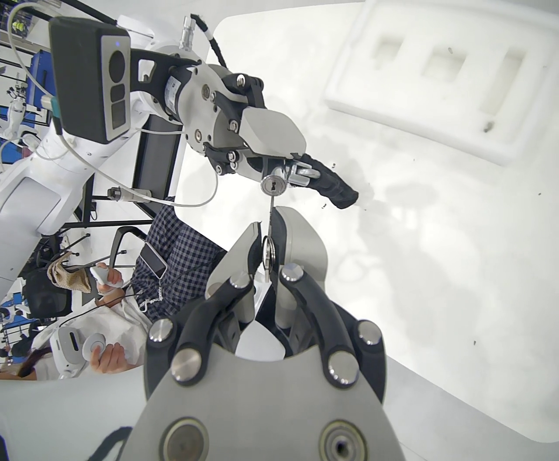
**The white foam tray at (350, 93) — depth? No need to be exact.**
About 355 mm.

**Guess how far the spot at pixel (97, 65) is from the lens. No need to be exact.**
About 107 mm.

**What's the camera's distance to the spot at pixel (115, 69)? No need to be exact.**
About 120 mm.

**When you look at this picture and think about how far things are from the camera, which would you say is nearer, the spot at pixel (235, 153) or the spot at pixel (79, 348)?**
The spot at pixel (235, 153).

